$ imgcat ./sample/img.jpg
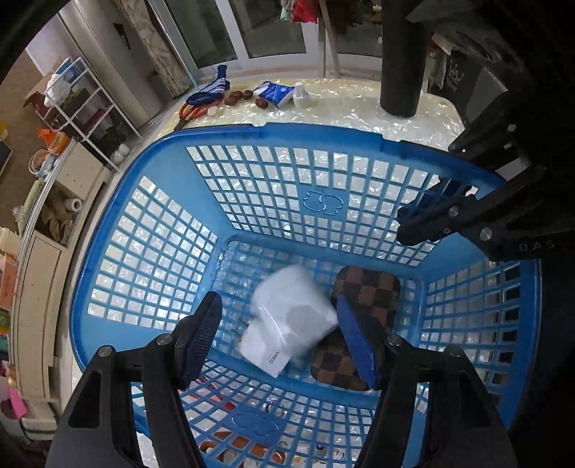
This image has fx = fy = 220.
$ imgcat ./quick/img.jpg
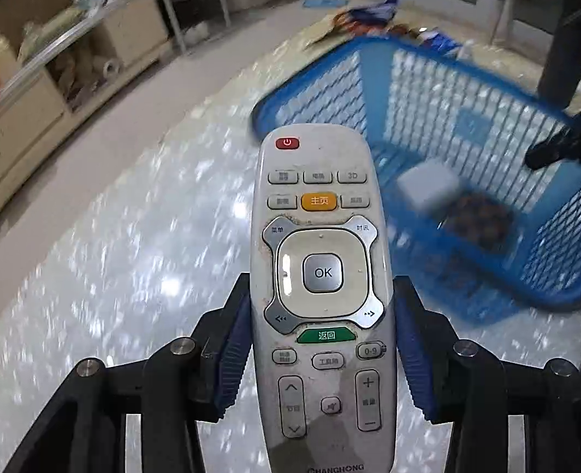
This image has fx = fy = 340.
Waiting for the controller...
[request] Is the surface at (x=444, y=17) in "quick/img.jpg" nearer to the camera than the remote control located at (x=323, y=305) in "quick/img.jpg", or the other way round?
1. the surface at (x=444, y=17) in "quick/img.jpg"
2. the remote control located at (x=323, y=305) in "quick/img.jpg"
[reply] 2
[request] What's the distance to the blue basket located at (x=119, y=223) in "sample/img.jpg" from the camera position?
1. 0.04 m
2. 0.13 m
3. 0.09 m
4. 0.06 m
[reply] 2
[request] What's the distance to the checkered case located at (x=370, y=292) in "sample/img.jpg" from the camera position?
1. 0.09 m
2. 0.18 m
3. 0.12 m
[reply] 2
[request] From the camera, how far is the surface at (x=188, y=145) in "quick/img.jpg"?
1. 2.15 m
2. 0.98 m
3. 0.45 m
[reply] 3
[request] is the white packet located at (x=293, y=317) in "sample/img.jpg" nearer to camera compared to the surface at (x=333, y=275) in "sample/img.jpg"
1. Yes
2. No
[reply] 1
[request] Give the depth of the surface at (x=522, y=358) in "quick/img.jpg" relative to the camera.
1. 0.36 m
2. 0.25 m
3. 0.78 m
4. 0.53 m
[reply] 2
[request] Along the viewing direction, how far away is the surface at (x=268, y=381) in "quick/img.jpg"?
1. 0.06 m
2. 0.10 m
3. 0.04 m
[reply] 2
